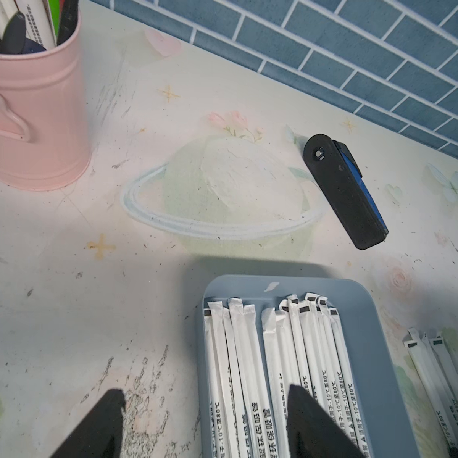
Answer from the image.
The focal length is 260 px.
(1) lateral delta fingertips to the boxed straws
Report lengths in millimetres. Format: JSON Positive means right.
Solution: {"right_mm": 42}
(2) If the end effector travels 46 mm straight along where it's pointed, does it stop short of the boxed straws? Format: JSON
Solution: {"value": true}
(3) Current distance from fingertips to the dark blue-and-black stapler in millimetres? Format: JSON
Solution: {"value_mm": 329}
